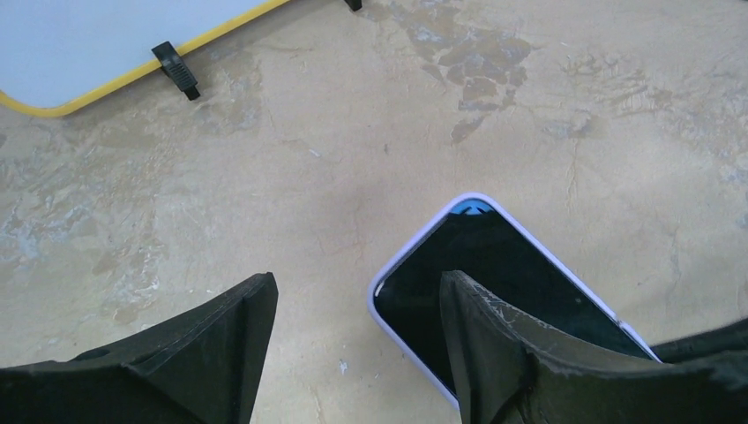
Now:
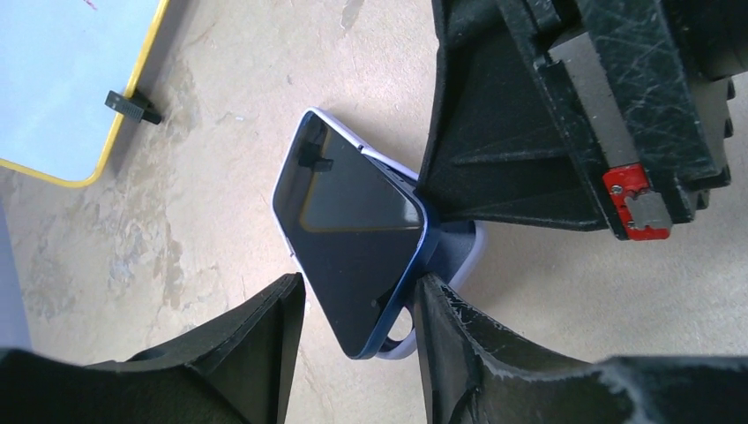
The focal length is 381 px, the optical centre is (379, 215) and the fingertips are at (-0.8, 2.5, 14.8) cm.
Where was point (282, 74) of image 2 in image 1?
[380, 140]
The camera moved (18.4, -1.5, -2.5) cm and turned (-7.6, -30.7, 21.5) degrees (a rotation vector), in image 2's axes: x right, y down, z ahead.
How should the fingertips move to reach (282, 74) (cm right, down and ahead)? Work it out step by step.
Match in image 1: (380, 140)
Lens distortion: small
Without the rotation = (380, 140) rotated by (7.6, 30.7, -21.5) degrees = (559, 34)
Disparity in x = 559 - 282 = 277 px
Pixels from centre = 559 - 379 = 180 px
Depth = (focal length * move right - pixels from centre * move ahead) / disparity = (381 * 18.4 - 180 * (-2.5)) / 277 = (7010.4 - (-450)) / 277 = 7460.4 / 277 = 26.9 cm
Right of the camera = (x - centre x) * depth / focal length = (282 - 379) * 26.9 / 381 = -6.8 cm
Down from the camera = (y - centre y) * depth / focal length = (74 - 215) * 26.9 / 381 = -10.0 cm
Offset = (right, down, depth) - fingertips = (-6.8, -10.0, 26.9) - (-0.8, 2.5, 14.8) = (-6.0, -12.5, 12.1) cm
Between the fingers? no
